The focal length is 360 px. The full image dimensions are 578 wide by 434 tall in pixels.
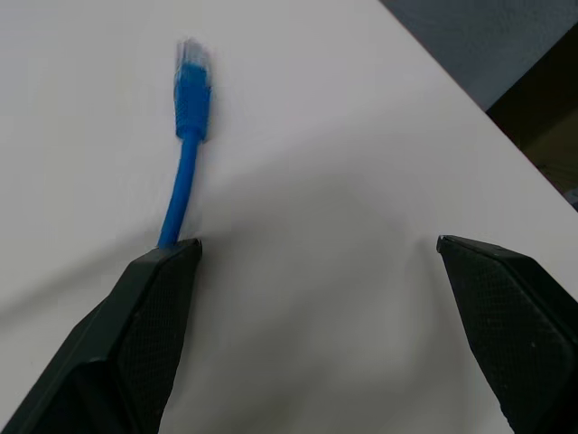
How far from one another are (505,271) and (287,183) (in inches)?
2.54

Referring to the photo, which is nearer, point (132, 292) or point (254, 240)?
point (132, 292)

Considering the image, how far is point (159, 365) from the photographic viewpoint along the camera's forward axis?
0.231 ft

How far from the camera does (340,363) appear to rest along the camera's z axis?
0.317ft

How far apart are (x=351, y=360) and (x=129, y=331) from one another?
0.201 ft

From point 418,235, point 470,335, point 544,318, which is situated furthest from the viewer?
point 418,235

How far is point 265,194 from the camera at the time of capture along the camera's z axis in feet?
0.367

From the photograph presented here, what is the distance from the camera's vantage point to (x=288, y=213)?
0.363 ft

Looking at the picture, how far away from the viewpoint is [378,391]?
0.095 meters

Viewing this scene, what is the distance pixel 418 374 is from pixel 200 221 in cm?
7.5

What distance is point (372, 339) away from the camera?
100mm

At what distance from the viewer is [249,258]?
0.104 metres

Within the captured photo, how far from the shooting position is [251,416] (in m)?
0.088

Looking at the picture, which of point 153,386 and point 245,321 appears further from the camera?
point 245,321

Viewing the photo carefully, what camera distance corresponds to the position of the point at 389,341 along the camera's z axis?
100 millimetres

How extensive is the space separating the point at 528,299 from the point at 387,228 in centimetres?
5.1

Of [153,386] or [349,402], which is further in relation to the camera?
[349,402]

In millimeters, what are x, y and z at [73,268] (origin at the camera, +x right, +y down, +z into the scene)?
(-58, 14, 98)

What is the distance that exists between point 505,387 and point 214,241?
0.078 metres

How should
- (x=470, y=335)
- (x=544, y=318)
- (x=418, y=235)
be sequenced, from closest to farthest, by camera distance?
(x=544, y=318), (x=470, y=335), (x=418, y=235)

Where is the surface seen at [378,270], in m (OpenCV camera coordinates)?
(0.029, 0.016, 0.108)

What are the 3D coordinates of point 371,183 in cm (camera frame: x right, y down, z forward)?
(2.9, -1.1, 11.8)

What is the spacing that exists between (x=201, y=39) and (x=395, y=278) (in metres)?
0.107
